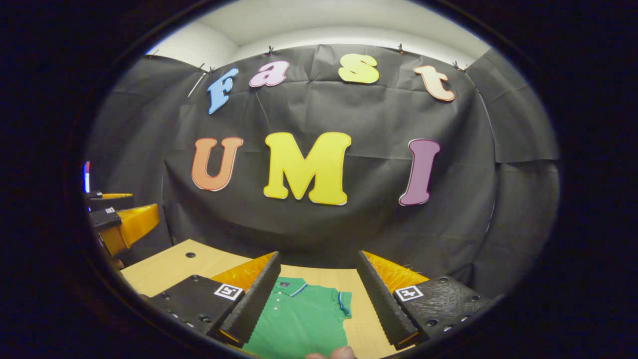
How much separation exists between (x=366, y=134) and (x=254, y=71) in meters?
0.83

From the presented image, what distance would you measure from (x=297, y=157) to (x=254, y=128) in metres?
0.28

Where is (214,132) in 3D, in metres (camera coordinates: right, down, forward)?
(-0.572, -0.311, 0.680)

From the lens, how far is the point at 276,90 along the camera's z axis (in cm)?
65.4

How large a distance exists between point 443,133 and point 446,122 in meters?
0.08

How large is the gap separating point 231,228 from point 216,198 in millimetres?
183

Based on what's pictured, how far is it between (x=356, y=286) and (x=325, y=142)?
661 millimetres

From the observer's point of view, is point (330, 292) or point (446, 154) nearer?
point (330, 292)

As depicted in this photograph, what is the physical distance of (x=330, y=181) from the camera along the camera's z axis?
60.6cm

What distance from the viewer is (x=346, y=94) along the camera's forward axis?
2.068 ft

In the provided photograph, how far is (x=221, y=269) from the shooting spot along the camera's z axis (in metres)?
0.47

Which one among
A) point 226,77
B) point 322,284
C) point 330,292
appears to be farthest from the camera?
point 226,77

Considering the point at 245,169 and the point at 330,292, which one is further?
the point at 245,169

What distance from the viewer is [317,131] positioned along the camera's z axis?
62.8 centimetres

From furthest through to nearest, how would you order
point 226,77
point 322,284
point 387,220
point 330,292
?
1. point 226,77
2. point 387,220
3. point 322,284
4. point 330,292

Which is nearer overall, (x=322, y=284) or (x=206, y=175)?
(x=322, y=284)

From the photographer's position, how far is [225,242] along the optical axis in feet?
2.26

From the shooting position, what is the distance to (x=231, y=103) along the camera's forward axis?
688 millimetres

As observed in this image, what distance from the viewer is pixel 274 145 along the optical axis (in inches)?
25.38

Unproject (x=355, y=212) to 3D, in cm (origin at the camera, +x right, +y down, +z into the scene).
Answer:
(13.9, 12.6, 60.1)

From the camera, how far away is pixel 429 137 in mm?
553

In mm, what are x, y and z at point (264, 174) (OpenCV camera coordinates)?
(-233, -45, 646)

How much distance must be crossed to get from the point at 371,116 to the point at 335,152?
0.827 ft
